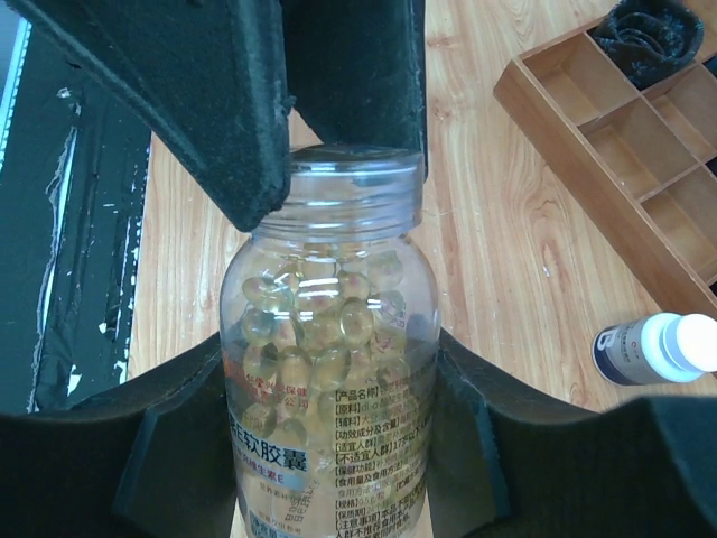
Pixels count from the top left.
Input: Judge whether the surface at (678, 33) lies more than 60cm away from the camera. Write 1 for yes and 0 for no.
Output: 0
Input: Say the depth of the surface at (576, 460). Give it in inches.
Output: Approximately 1.8in.
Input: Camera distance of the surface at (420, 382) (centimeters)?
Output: Looks like 9.4cm.
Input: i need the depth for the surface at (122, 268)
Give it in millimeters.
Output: Looks like 352mm.
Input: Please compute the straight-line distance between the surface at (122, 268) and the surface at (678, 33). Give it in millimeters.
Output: Somewhere around 558mm.
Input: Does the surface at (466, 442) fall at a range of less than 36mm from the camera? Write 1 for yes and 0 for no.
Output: 0
